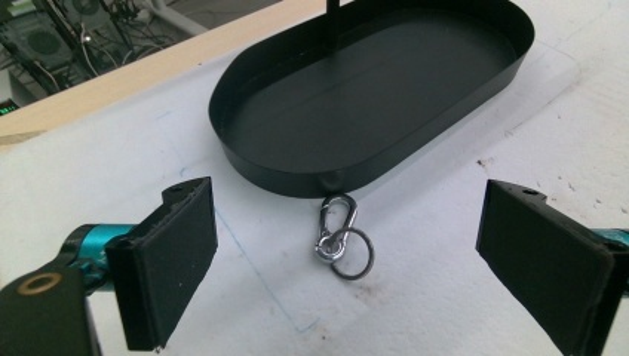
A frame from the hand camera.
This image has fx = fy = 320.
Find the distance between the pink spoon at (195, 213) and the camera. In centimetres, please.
Not found
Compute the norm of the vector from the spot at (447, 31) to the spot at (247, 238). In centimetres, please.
28.3 cm
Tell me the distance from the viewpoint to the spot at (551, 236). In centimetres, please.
7.1 cm
